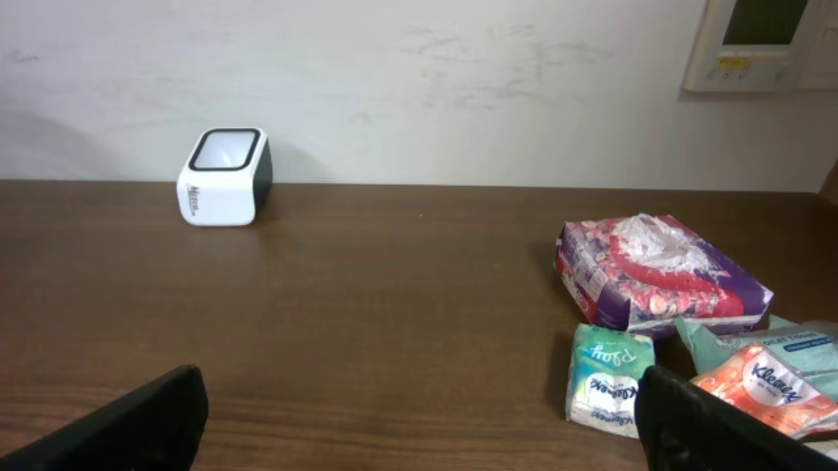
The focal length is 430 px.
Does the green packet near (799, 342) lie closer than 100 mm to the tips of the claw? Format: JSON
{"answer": false}
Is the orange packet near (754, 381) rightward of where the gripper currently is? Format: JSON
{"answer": true}
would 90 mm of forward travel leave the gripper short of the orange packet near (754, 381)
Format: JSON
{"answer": true}
